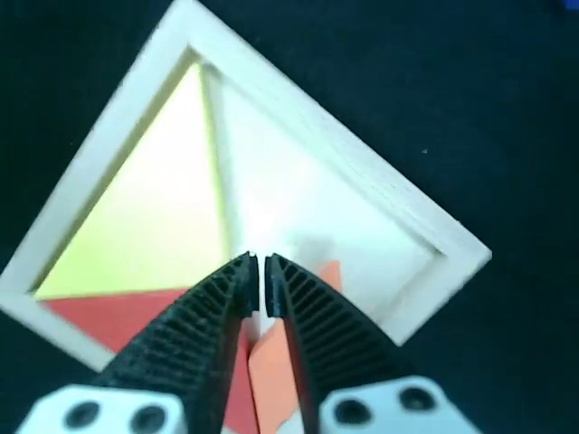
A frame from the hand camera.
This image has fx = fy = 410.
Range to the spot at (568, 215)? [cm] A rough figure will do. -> Estimated at 14 centimetres.
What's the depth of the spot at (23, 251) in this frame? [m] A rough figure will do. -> About 0.15 metres from the camera.
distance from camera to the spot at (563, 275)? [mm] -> About 152 millimetres.
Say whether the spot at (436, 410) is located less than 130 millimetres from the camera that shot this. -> yep
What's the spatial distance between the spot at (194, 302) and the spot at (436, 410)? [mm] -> Estimated: 61 millimetres.
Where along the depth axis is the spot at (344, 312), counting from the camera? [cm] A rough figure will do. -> The spot at (344, 312) sits about 10 centimetres away.
